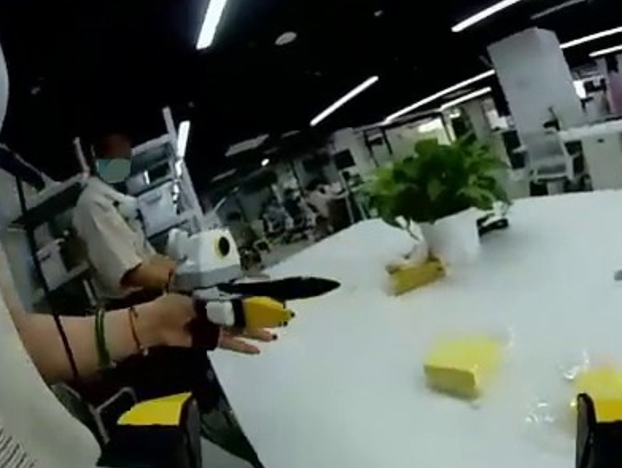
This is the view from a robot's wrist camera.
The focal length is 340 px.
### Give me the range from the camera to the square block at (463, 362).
about 37.4 cm

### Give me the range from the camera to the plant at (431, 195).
about 69.1 cm

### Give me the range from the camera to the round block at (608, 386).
about 20.5 cm

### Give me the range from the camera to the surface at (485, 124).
about 494.0 cm

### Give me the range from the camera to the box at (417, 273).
about 76.6 cm

